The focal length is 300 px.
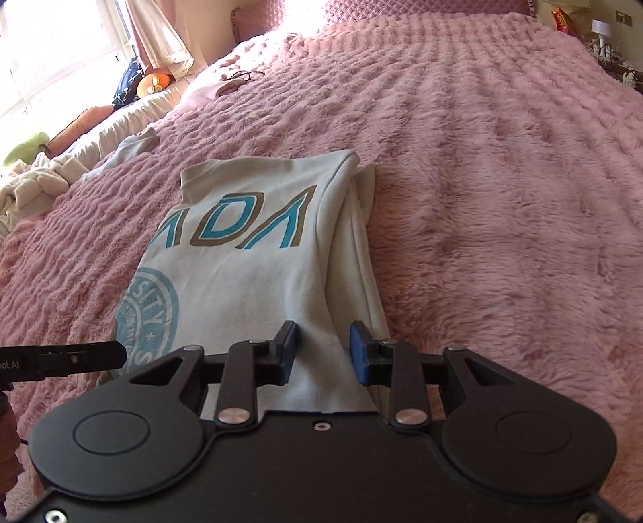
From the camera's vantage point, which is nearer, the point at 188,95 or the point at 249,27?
the point at 188,95

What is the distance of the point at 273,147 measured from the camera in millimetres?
407

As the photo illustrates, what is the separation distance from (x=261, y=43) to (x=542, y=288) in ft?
5.82

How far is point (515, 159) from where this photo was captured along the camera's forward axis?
0.25 meters

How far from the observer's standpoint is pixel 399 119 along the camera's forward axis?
14.43 inches

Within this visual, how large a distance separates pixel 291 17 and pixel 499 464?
2.15 meters

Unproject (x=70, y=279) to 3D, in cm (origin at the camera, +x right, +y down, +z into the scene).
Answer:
(-37.0, 2.8, 32.5)

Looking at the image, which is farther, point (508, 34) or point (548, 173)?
point (508, 34)

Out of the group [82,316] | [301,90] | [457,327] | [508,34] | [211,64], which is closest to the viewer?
[457,327]

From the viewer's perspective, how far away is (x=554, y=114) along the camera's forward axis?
302 mm

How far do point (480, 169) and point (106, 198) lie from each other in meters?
0.67

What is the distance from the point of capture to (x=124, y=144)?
0.79 meters

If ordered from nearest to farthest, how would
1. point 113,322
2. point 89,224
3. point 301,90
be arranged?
point 113,322
point 89,224
point 301,90

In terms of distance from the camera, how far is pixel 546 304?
14.2 centimetres

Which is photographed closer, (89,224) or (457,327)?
(457,327)

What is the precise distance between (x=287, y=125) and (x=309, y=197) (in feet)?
0.90

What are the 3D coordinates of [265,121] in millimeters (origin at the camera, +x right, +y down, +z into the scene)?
(-108, -265, 523)

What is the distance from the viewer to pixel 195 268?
232 millimetres

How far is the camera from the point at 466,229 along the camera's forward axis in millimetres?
203

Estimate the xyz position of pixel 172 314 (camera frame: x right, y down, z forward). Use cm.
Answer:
(-11.2, 4.0, 20.4)

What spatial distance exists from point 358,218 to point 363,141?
0.17m

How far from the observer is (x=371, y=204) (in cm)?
24.8

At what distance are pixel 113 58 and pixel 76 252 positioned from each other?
2.11m
